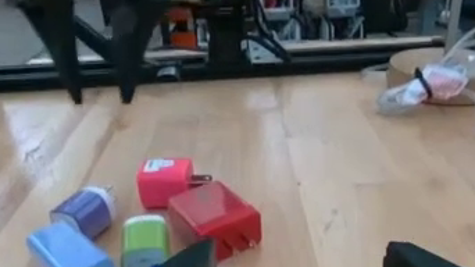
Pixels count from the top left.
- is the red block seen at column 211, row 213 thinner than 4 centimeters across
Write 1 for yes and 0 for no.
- 0
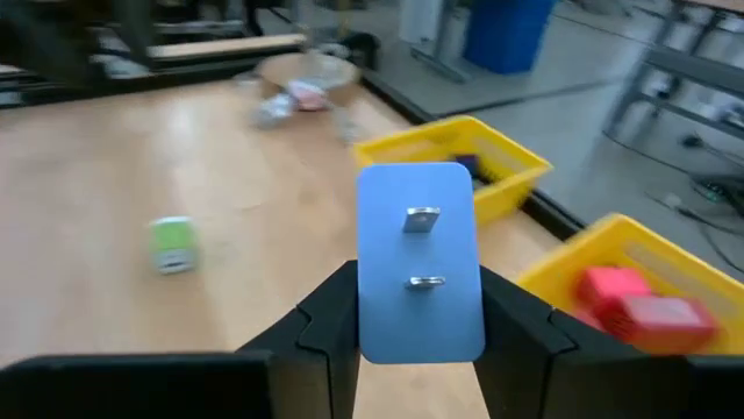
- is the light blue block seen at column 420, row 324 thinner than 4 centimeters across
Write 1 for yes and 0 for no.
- 1
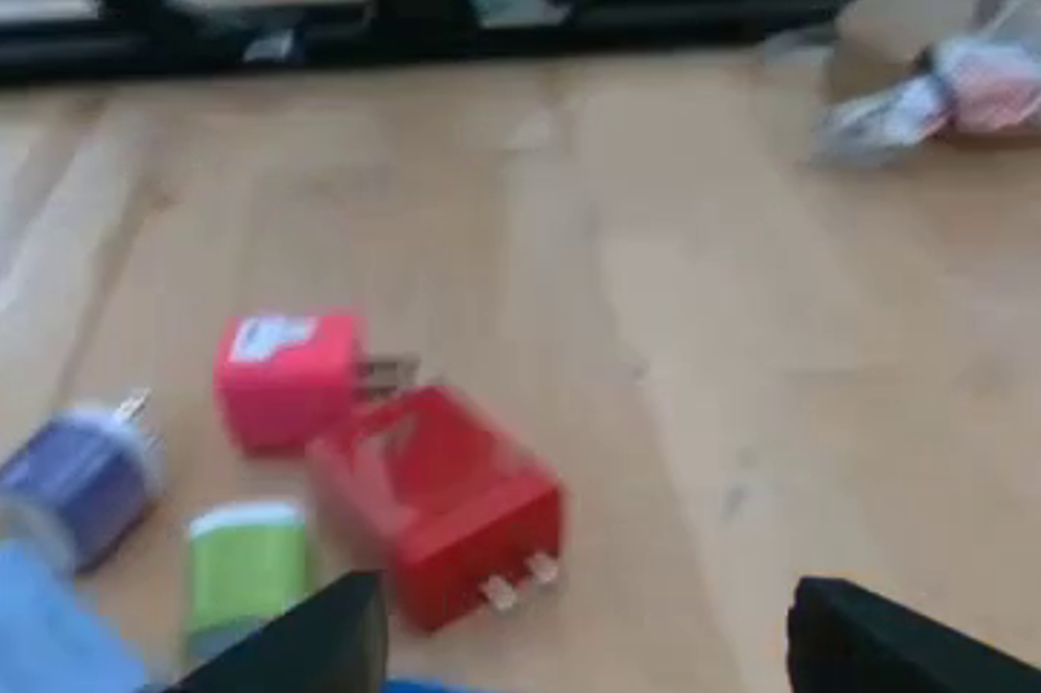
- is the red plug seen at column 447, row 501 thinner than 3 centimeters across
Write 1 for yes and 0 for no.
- 0
